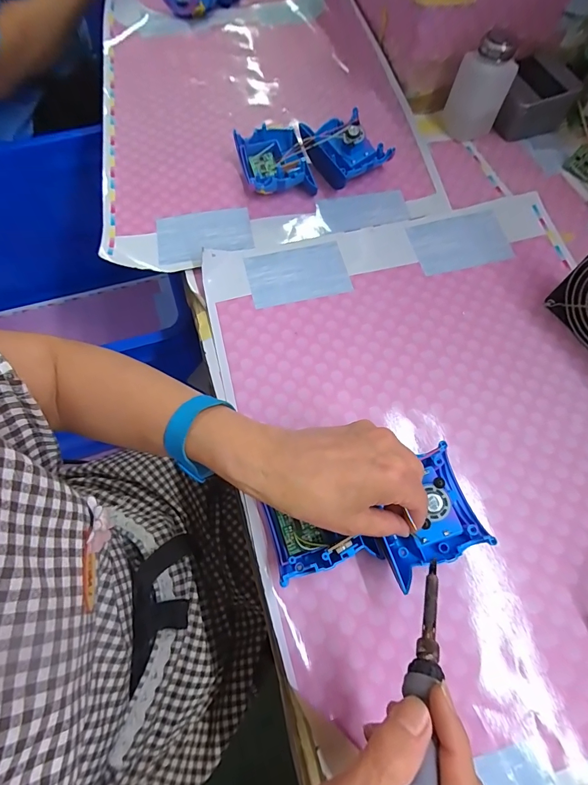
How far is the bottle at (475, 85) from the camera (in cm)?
46.9
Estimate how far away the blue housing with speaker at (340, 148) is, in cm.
46.2
